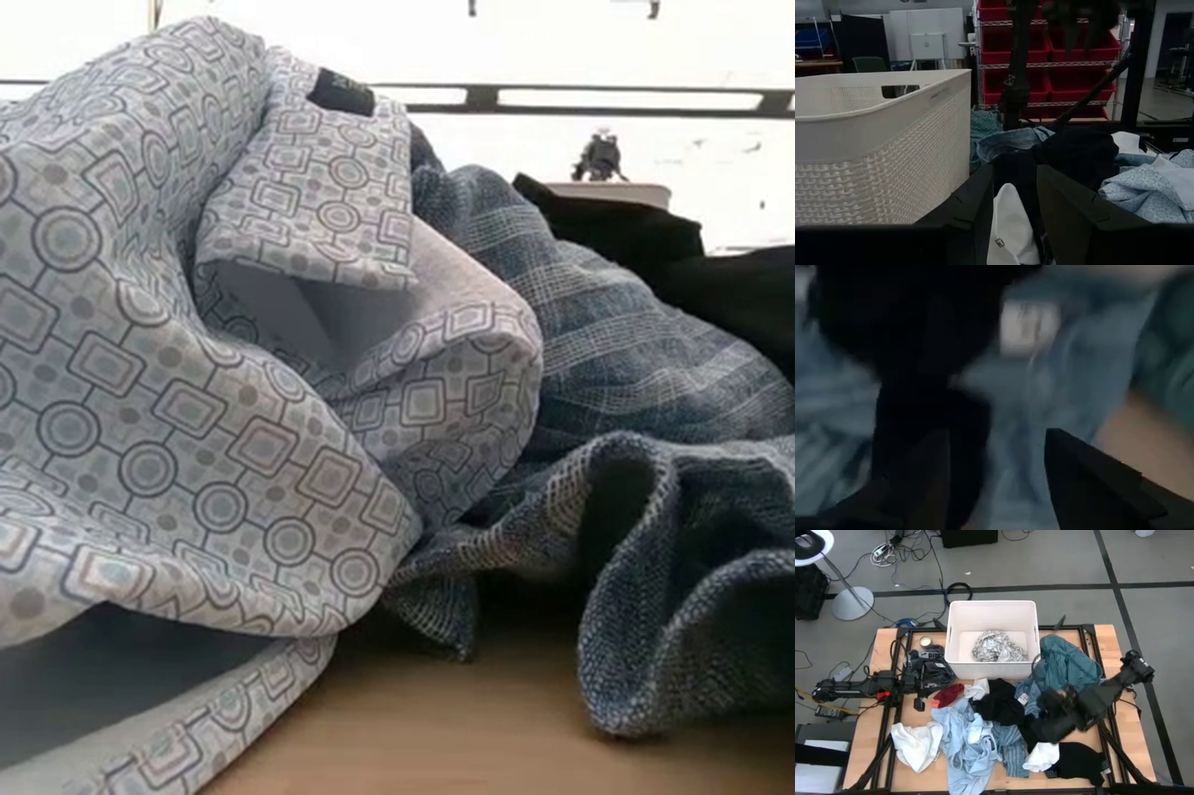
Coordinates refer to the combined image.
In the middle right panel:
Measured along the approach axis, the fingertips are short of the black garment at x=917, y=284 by 15.5 cm.
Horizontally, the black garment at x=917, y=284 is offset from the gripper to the left.
